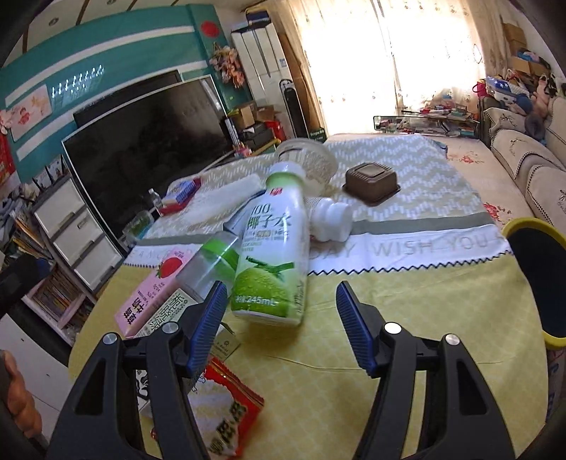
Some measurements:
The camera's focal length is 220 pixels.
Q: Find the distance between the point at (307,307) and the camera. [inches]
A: 7.1 in
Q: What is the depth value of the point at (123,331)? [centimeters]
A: 15.8 cm
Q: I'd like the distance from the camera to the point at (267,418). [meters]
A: 0.111 m
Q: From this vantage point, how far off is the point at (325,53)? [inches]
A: 77.1 in
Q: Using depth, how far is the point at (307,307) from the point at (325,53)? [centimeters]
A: 290.6 cm
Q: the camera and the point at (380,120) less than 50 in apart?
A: no
